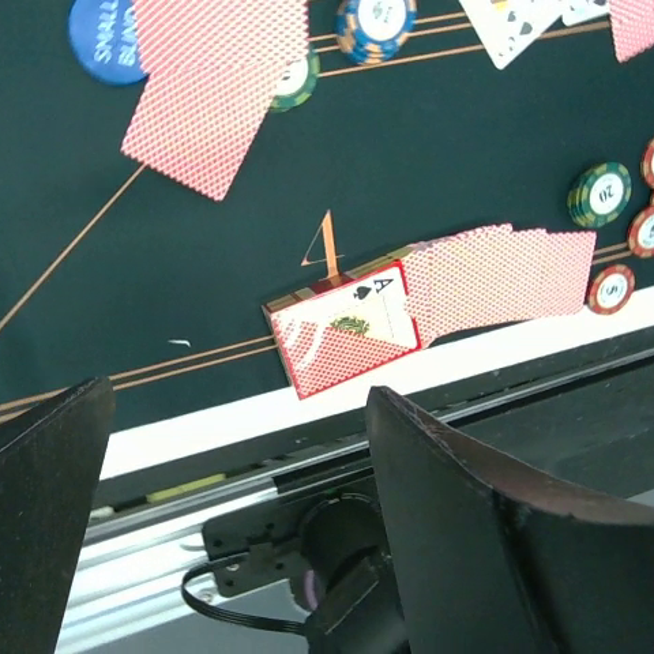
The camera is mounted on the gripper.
Distance from the claw tips to the blue chip at pixel (101, 23) is estimated at 22.6 cm.
The along-axis distance from the fingertips to the red chip at pixel (613, 286) works out to 20.4 cm.
To center on the red chip at pixel (613, 286), the arm must translate right.
